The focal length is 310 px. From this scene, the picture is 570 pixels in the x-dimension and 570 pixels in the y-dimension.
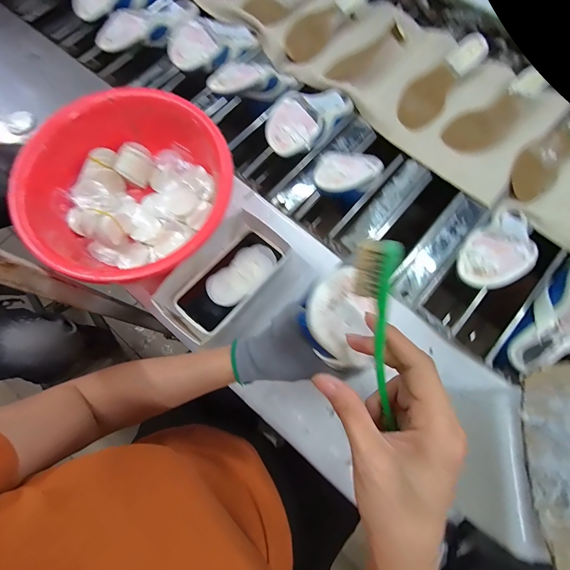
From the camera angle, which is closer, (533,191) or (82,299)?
(82,299)

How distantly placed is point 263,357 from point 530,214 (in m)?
0.56

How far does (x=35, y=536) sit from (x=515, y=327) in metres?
0.61

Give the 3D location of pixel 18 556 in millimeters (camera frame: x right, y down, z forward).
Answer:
(-143, 146, 166)

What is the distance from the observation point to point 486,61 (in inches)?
24.67

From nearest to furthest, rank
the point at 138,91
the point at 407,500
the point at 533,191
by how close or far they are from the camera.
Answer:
the point at 407,500 < the point at 138,91 < the point at 533,191

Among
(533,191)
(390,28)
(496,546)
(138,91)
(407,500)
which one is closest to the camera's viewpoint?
(407,500)

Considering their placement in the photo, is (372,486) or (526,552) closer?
(372,486)

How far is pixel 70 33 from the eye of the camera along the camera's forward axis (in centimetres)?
69.0

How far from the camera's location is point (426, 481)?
168mm

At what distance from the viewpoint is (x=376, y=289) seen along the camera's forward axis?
172mm

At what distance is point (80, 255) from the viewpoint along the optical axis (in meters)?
0.45

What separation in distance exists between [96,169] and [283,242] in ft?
1.02

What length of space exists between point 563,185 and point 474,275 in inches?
12.94

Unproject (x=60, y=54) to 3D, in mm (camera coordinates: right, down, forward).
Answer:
(-473, -486, 653)

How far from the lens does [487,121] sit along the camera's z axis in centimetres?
59.3

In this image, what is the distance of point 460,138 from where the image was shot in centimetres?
59.3

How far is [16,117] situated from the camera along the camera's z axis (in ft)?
1.89

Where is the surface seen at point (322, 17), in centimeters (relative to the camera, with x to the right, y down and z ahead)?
(8.3, -58.7, 67.9)

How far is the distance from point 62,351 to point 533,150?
0.93 meters

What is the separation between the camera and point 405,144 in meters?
0.59

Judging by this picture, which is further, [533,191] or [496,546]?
[533,191]

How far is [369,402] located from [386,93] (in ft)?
2.09
